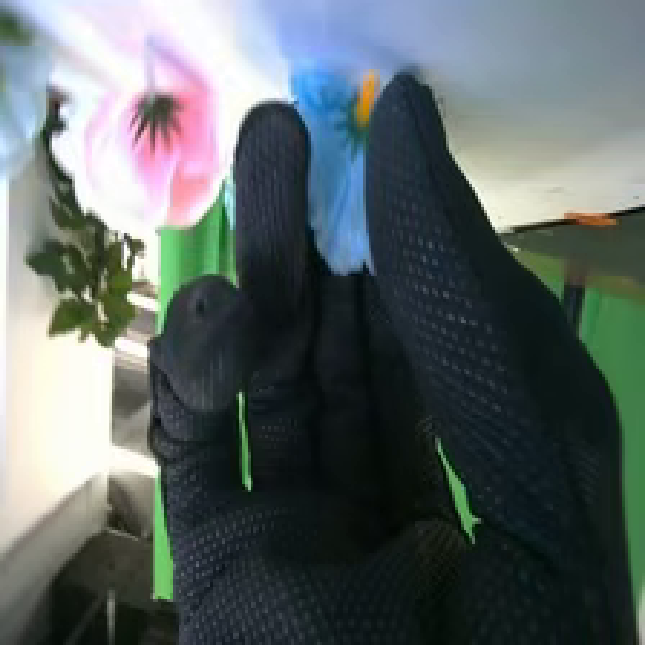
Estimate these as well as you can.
Input: How far from the camera would you say the point at (139, 473) is? Answer in m. Return JSON.
Output: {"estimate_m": 3.30}
Input: Depth to the point at (15, 349), please. Answer in m. Return JSON.
Output: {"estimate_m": 2.39}
Input: Determine whether the point at (70, 519) is located at a distance greater than 5 meters from the camera. Return JSON.
Output: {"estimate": false}
Input: Is the point at (30, 562) or is the point at (128, 346) the farther one from the camera? Return JSON.
Output: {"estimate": "point at (128, 346)"}
